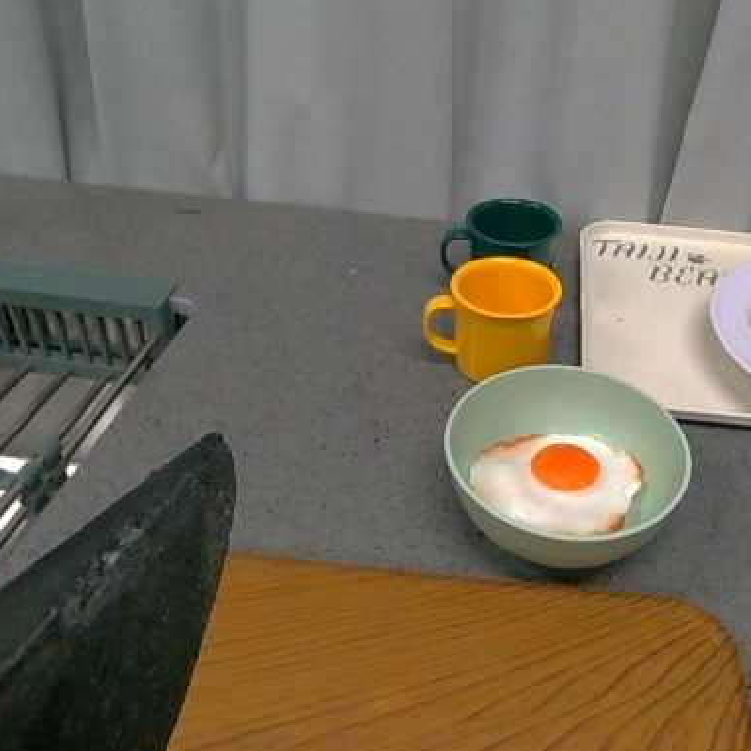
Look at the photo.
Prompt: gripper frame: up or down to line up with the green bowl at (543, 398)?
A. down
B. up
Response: A

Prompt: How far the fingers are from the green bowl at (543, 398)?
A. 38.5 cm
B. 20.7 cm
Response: A

